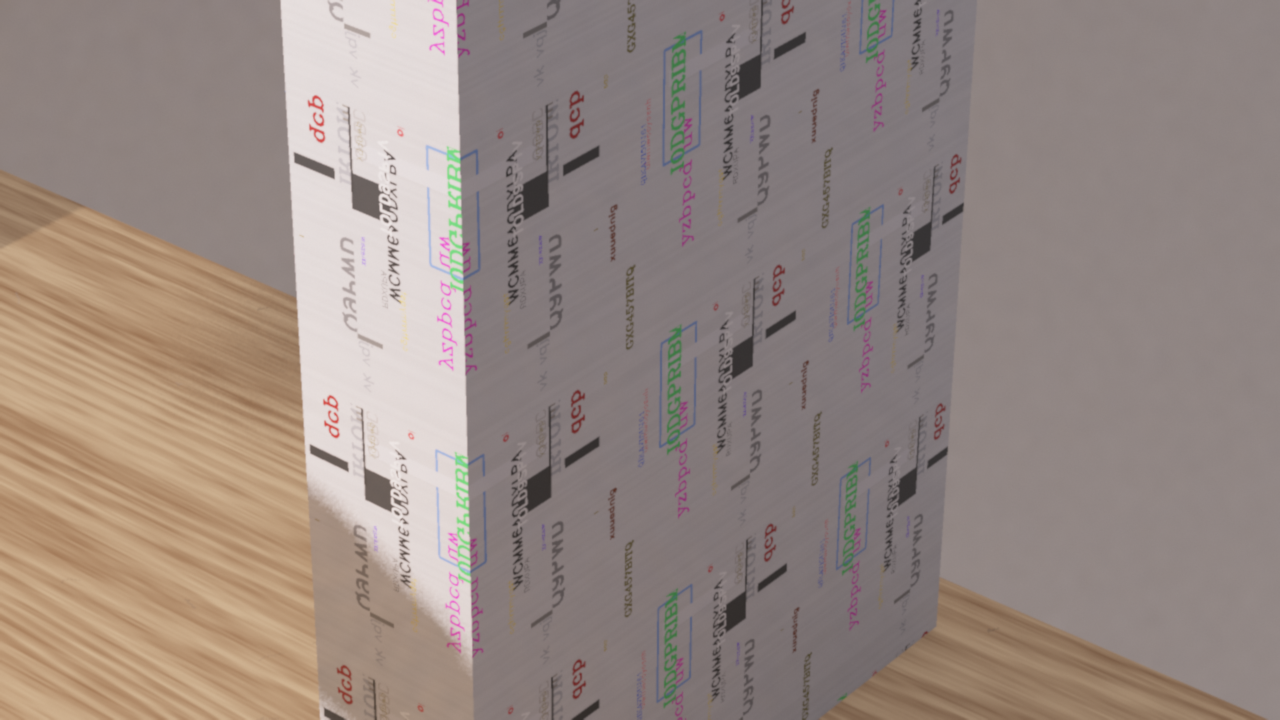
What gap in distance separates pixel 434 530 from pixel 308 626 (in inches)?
8.31

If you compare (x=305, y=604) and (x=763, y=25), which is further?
(x=305, y=604)

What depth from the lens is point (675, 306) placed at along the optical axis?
81.2 centimetres

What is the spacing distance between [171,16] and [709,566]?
2.106 m

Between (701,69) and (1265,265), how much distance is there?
1.800 metres

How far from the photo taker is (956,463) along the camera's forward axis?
7.484 ft

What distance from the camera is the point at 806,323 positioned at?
0.865m

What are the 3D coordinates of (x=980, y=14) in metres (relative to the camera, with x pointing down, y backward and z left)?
(-0.307, -2.911, -0.303)

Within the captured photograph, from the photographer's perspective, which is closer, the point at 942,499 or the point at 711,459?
the point at 711,459

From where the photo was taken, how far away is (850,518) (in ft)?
3.019

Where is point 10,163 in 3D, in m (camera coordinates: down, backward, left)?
(-0.159, -2.656, 0.511)

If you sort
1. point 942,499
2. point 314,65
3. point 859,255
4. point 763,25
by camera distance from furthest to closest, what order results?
1. point 942,499
2. point 859,255
3. point 763,25
4. point 314,65

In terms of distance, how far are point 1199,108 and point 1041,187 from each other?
0.206 meters

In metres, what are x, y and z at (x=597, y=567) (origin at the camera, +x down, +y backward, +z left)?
(0.052, -0.825, 0.011)

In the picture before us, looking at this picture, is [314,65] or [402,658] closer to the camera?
[314,65]

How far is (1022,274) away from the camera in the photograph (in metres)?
2.510

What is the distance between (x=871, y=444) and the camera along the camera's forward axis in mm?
915

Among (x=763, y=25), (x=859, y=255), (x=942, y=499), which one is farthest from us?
(x=942, y=499)

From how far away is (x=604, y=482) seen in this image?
81.4 centimetres

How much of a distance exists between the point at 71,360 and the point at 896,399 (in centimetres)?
33.1

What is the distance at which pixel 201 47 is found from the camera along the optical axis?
2.844 metres

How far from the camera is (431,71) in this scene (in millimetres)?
718

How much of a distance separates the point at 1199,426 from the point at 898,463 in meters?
1.430
